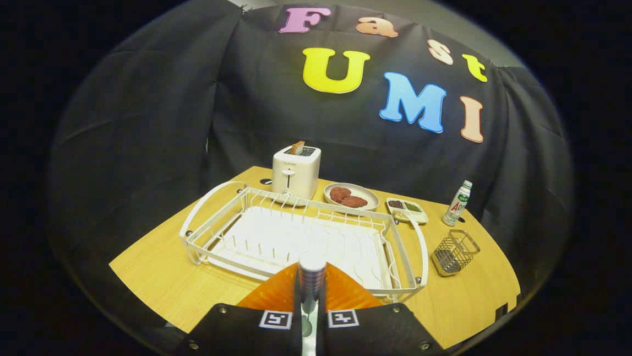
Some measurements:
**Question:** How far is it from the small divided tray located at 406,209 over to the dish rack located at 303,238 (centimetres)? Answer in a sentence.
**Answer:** A straight line from the small divided tray located at 406,209 to the dish rack located at 303,238 would be 41.9cm long.

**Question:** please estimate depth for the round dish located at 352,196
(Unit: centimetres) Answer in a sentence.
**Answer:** Along the camera's viewing axis, the round dish located at 352,196 is 64.7cm out.

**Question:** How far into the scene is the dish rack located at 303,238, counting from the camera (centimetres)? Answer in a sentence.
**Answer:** Looking through the camera, the dish rack located at 303,238 is about 40.0cm away.

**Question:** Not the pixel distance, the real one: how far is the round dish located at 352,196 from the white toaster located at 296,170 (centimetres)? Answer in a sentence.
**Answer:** The segment joining the round dish located at 352,196 and the white toaster located at 296,170 has a length of 25.9cm.

